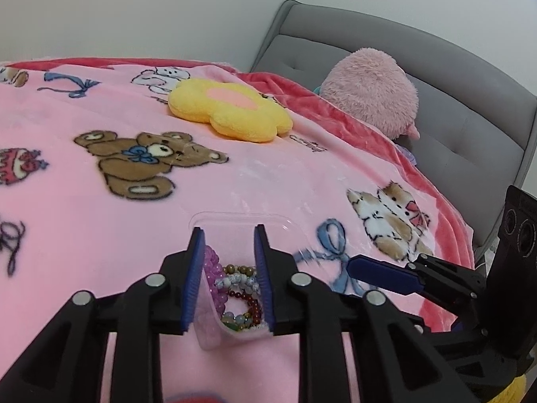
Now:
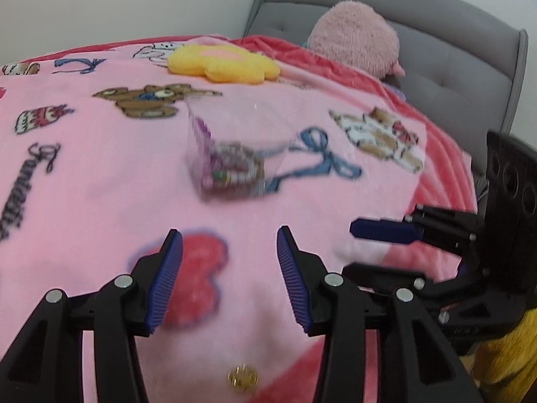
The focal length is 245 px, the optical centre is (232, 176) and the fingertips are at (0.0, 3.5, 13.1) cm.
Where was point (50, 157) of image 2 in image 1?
[12, 246]
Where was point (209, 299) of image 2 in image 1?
out of view
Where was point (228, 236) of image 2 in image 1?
[233, 400]
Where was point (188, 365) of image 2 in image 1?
out of view
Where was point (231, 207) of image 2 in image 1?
[238, 357]
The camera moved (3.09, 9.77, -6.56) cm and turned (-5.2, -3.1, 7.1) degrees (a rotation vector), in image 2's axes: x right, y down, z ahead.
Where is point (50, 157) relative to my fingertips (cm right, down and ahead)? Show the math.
Same point in image 1: (12, 246)
Lens distortion: too large to triangulate
Estimated depth ≈ 23.2 cm
Right of the camera ≈ -21.7 cm
Down from the camera ≈ -2.2 cm
Offset = (right, down, depth) − fingertips = (-21.7, -2.2, 23.2) − (0.0, 3.5, 13.1) = (-21.7, -5.7, 10.1) cm
Between the fingers? no
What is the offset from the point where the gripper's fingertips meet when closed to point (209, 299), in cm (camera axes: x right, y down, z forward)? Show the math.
Same point in image 1: out of view, so can't triangulate
Estimated depth ≈ 15.1 cm
Right of the camera ≈ -1.5 cm
Down from the camera ≈ 8.4 cm
Offset = (right, down, depth) − fingertips = (-1.5, 8.4, 15.1) − (0.0, 3.5, 13.1) = (-1.5, 4.9, 2.0) cm
Between the fingers? no
